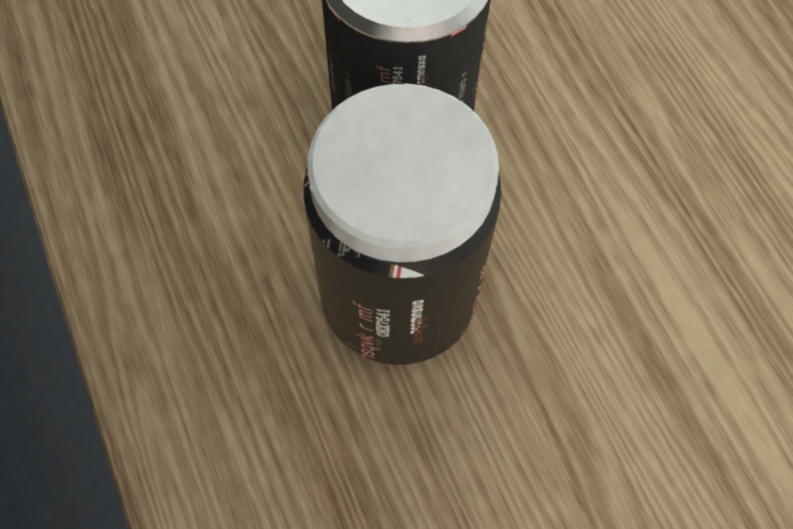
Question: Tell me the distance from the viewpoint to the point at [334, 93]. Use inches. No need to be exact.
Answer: about 17 in

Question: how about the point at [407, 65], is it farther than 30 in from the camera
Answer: no

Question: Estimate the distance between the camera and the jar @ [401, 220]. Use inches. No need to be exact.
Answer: about 13 in

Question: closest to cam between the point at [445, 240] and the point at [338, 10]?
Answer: the point at [445, 240]

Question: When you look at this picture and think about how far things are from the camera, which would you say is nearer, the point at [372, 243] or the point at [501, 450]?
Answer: the point at [372, 243]

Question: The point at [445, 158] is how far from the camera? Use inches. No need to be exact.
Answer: about 13 in

